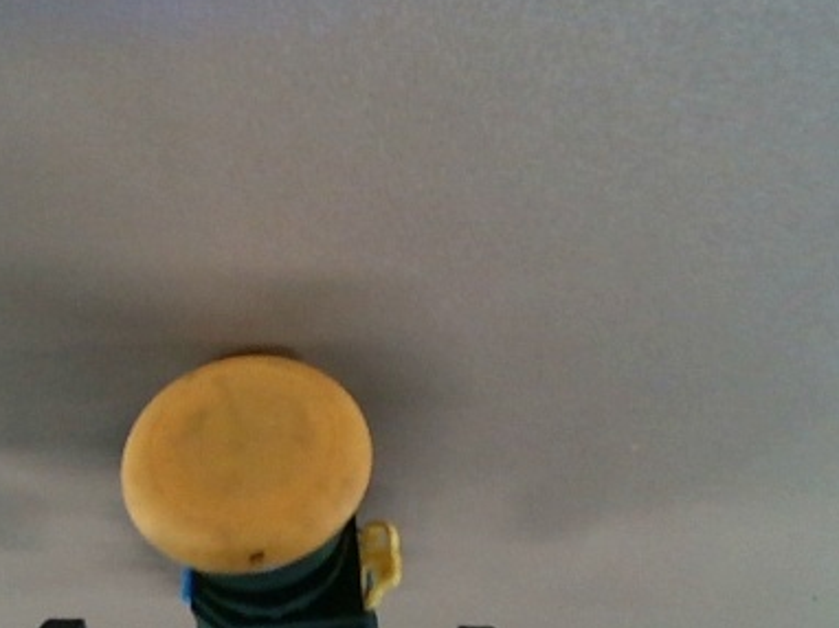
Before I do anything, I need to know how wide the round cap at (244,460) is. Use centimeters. about 3.8 centimeters
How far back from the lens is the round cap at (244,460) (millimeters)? about 125 millimeters
